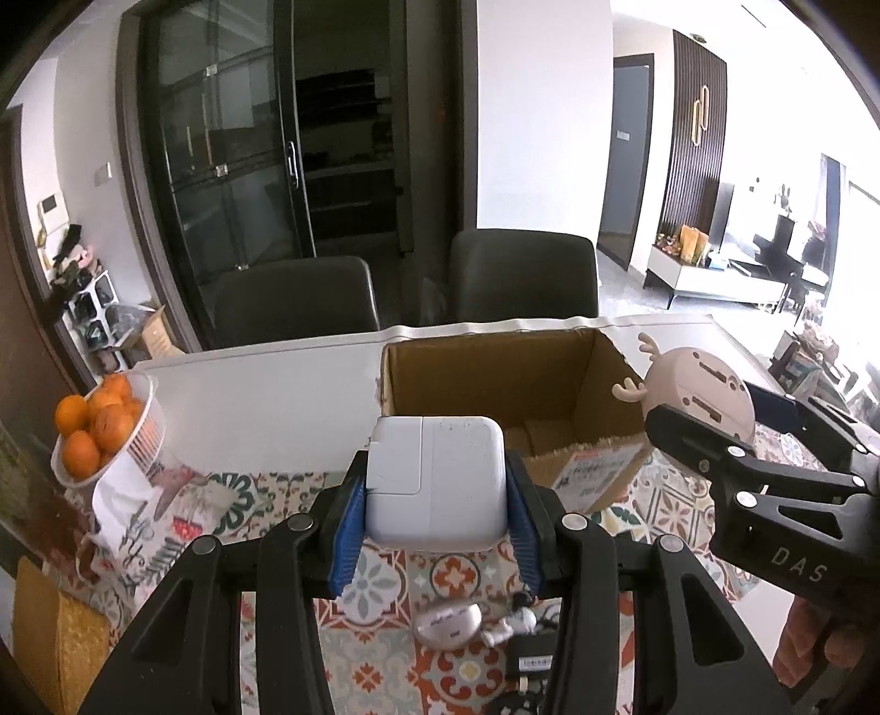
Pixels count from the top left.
Edge to edge, how wide is the white power adapter?

42 millimetres.

What's the distance from my viewpoint to the patterned cloth?

285 millimetres.

whats closer to the camera the open cardboard box or the small white figurine

The small white figurine.

Measure how far the open cardboard box located at (511, 385) and the patterned cloth located at (385, 583) are from each other.

248 millimetres.

Pick the nearer of the white power adapter and the silver oval case.

The white power adapter.

